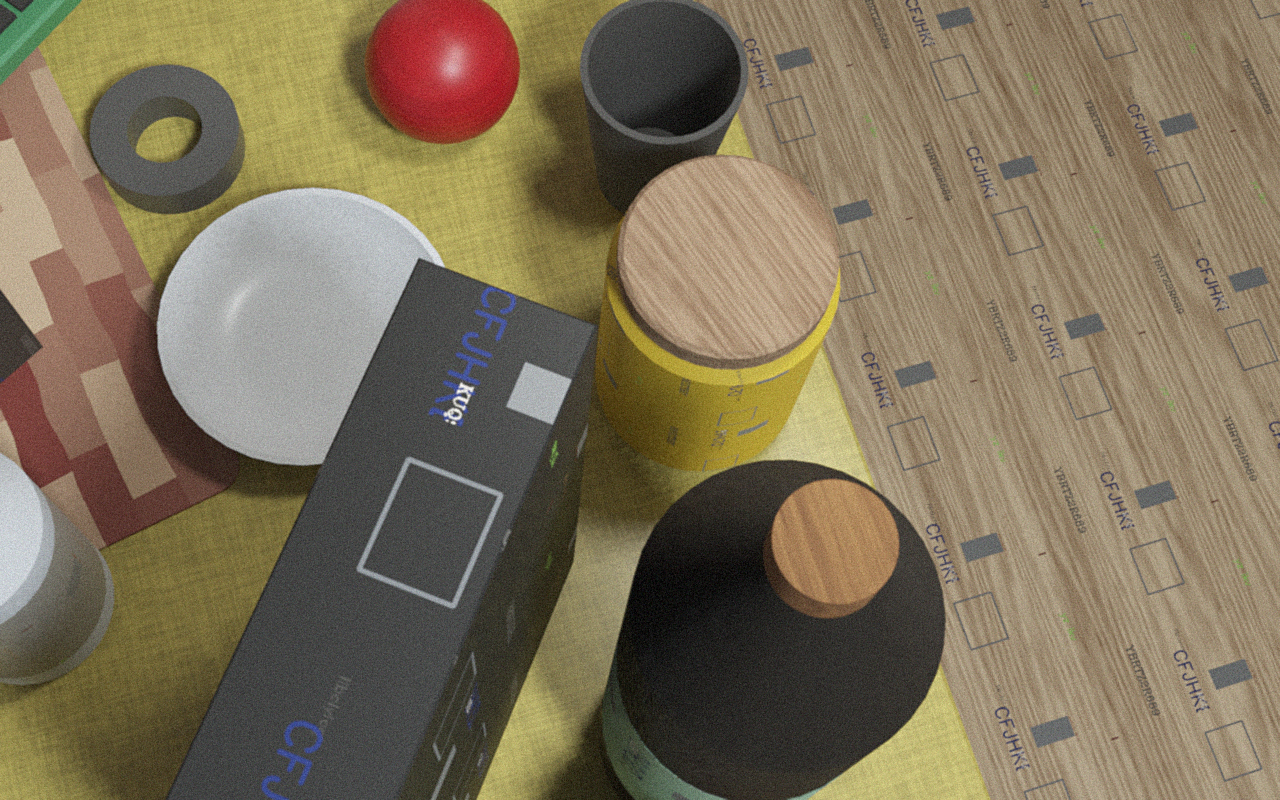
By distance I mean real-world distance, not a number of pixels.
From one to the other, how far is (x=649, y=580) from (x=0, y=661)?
0.972ft

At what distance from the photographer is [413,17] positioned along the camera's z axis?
0.73 metres

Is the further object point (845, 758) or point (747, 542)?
point (845, 758)

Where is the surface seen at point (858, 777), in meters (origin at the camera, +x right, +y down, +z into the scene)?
(0.088, 0.151, 0.701)

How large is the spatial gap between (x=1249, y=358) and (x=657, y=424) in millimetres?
1278

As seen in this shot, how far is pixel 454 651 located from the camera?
437 millimetres

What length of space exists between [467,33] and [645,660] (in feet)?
1.13

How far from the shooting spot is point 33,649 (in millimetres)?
646

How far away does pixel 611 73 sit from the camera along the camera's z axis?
734mm

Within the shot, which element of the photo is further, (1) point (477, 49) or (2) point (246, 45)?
(2) point (246, 45)

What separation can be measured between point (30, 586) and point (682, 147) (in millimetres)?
293

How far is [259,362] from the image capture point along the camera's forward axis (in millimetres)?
735

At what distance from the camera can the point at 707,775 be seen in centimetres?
51.1

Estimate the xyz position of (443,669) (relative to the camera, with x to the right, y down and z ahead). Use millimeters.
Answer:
(-49, 67, 436)

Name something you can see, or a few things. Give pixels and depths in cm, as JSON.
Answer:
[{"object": "bowl", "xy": [284, 317], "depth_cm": 74.2}]

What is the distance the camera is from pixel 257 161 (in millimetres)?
772

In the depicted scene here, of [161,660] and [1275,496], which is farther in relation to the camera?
[1275,496]

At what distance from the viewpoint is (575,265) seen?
30.13 inches
